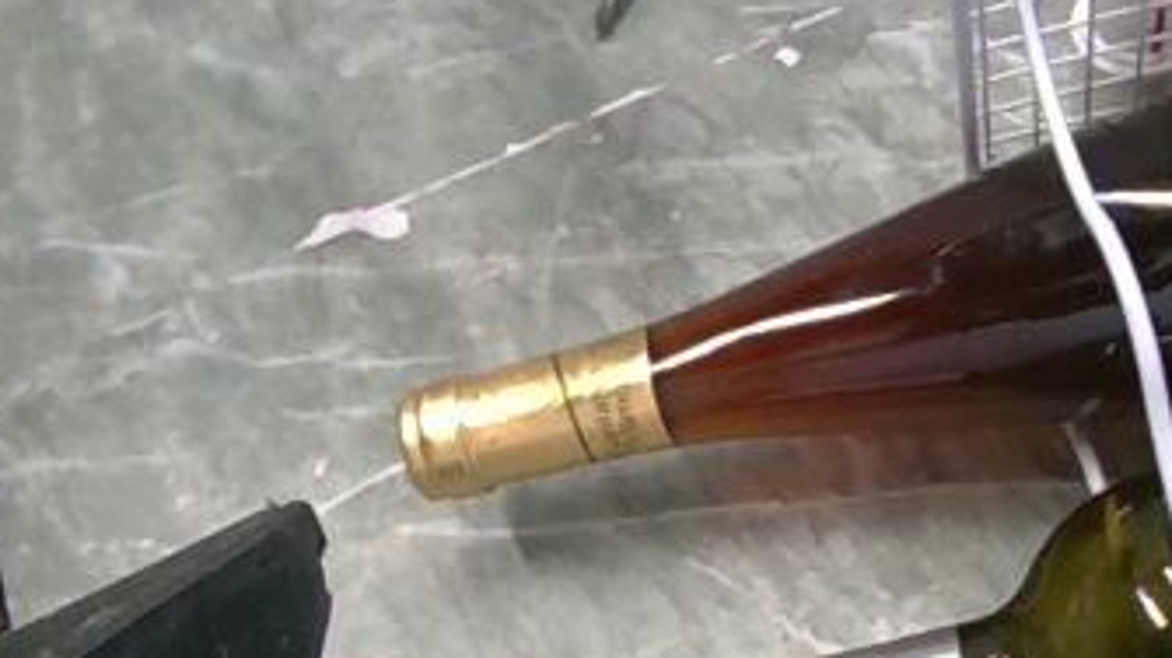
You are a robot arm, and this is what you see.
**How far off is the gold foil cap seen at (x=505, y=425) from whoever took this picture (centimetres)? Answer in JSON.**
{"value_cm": 35.2}

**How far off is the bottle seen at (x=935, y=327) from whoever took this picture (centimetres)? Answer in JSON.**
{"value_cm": 34.0}

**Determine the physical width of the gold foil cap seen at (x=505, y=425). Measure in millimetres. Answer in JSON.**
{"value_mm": 26}

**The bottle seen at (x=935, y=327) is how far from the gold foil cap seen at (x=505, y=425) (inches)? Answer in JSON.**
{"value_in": 4.0}

